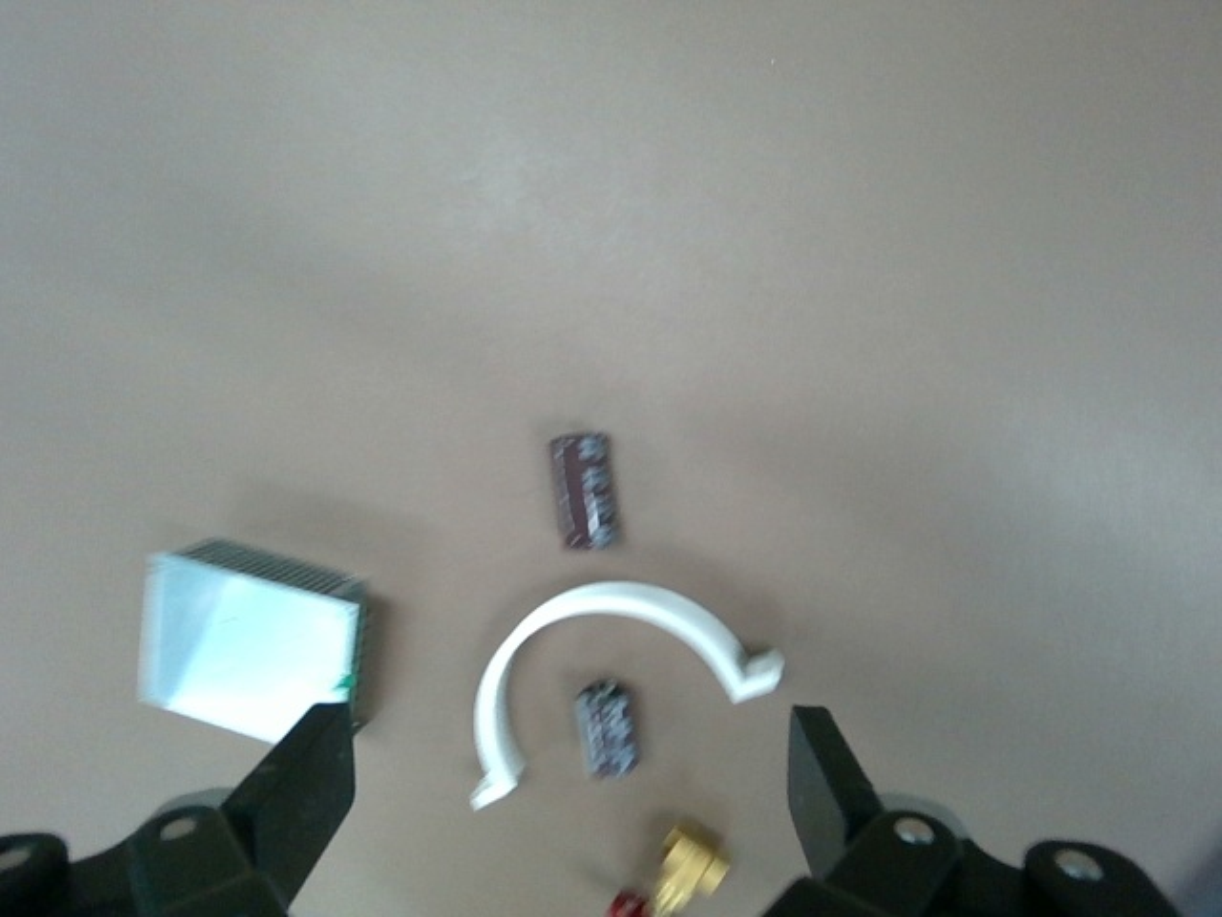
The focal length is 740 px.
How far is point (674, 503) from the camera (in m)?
0.42
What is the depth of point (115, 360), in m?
0.46
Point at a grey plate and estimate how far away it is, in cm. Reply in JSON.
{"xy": [251, 646], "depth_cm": 43.3}
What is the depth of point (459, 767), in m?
0.47
